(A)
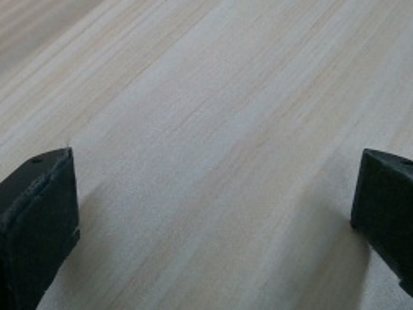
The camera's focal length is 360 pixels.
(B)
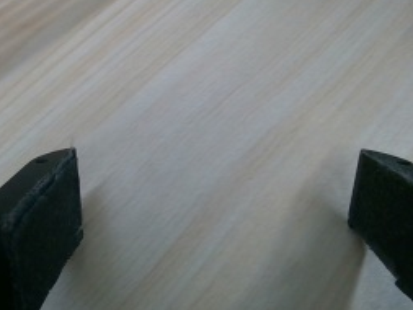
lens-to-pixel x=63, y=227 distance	78 millimetres
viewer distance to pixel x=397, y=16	145 millimetres
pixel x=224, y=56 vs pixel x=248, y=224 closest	Pixel x=248, y=224
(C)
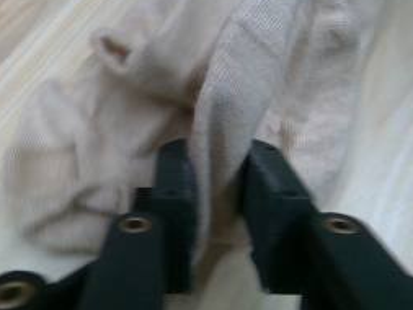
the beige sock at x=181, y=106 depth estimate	123 millimetres
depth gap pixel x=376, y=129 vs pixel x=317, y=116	28 millimetres
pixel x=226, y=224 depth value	100 millimetres
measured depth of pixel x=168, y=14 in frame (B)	138 millimetres
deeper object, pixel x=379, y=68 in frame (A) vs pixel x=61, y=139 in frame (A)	Pixel x=379, y=68 in frame (A)
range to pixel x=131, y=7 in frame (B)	139 millimetres
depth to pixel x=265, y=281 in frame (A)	99 millimetres
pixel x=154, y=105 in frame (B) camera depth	121 millimetres
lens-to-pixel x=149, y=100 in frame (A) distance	123 millimetres
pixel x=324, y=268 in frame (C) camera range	65 millimetres
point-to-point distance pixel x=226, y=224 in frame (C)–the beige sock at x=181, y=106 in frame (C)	45 millimetres
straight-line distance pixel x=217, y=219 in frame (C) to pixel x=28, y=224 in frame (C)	66 millimetres
